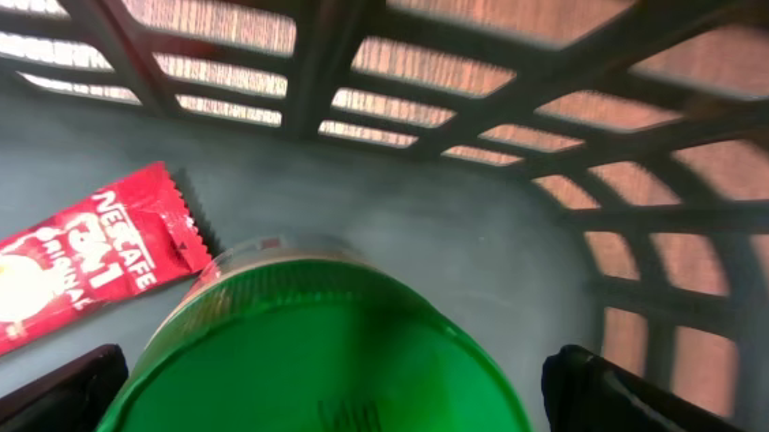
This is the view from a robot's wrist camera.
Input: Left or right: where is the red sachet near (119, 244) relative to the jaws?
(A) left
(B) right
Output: A
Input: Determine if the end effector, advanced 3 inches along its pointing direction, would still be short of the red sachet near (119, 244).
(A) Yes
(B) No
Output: B
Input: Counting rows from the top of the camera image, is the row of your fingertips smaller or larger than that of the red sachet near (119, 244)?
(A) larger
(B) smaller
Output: A
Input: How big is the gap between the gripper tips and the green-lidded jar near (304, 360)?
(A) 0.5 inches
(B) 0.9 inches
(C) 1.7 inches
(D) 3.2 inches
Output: C
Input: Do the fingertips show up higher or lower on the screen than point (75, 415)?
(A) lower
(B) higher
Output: B
